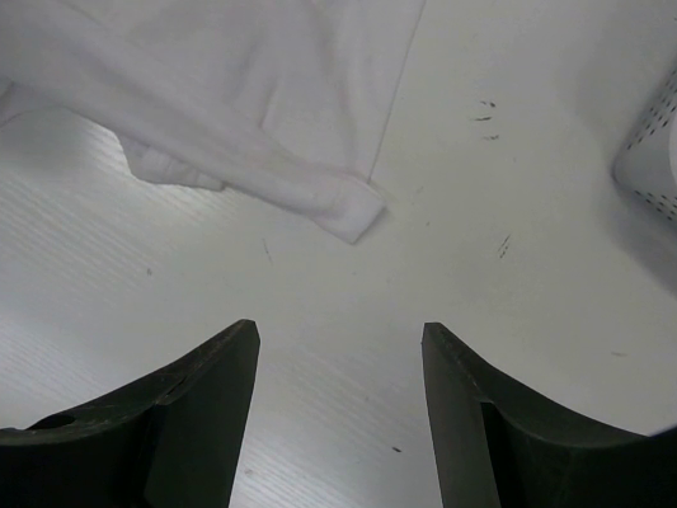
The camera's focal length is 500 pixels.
> Out of the point at <503, 154> and the point at <546, 459>, which is closer in?
the point at <546, 459>
> The point at <609, 271> closer than 30 inches to the lens? Yes or no?
yes
> How far into the scene is the point at <536, 45>, counting from the camera? A rough figure will do.
13 inches
> What's the depth of the point at <402, 421> in this frame? A rough figure will do.
13 inches
> Can you tell me which is farther away, the point at <611, 142> or the point at <26, 203>?
the point at <611, 142>
> Estimate how far the point at <546, 459> lies from the point at <609, 271> in the physical scene. A rough figure will do.
14 inches
